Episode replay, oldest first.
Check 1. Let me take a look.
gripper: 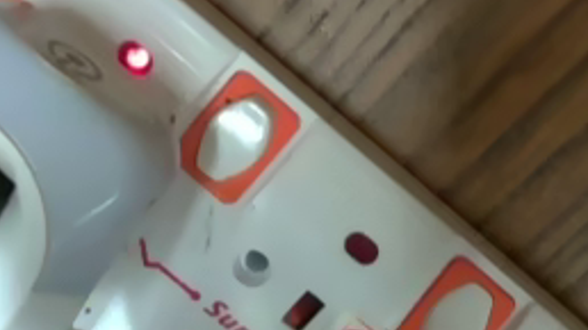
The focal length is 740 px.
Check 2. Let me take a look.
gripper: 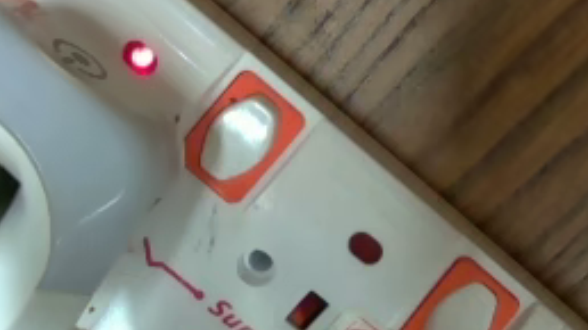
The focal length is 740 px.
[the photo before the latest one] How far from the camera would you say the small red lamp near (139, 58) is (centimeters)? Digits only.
14

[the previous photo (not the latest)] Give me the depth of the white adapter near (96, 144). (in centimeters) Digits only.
11

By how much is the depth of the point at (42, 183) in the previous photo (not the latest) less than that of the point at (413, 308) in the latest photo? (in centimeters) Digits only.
3

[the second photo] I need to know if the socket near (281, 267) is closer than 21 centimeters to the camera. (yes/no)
yes

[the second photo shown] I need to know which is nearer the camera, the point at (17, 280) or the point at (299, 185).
point at (17, 280)

